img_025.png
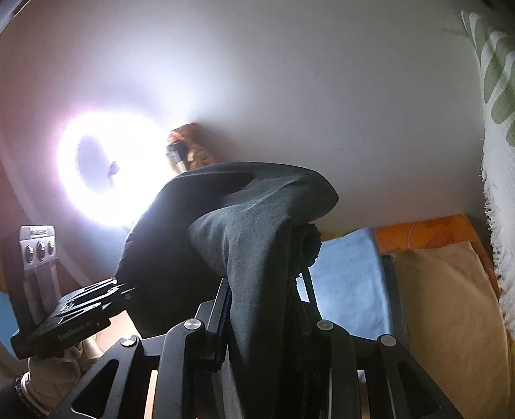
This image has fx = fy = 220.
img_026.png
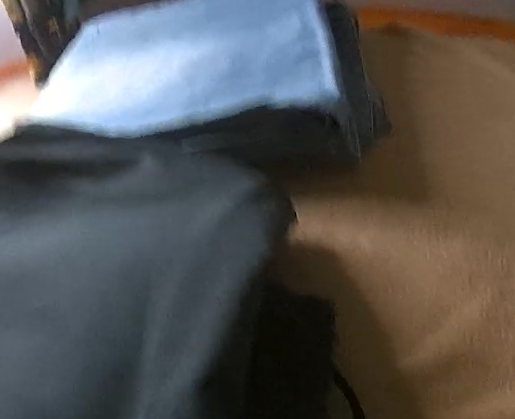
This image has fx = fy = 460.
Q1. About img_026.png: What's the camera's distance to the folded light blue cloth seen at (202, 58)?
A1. 13.0 inches

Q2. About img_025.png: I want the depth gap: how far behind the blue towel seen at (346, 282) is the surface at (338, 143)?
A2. 3.2 inches

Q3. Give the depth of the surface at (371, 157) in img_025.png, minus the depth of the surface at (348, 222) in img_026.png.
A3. 4.2 inches

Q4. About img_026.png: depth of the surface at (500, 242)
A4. 8.9 inches

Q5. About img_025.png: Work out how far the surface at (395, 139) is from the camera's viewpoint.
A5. 12.5 inches

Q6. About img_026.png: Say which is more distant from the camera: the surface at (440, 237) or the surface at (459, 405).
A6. the surface at (440, 237)

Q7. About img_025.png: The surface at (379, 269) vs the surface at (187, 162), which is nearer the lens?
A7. the surface at (379, 269)

